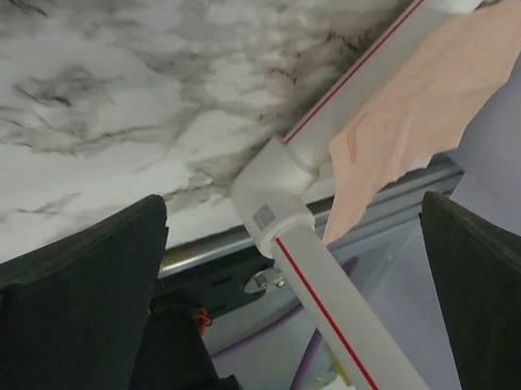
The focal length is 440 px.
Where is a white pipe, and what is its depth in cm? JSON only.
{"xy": [381, 375], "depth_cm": 17.9}
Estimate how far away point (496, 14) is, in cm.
28.1
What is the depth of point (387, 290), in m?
0.546
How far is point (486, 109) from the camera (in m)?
0.389
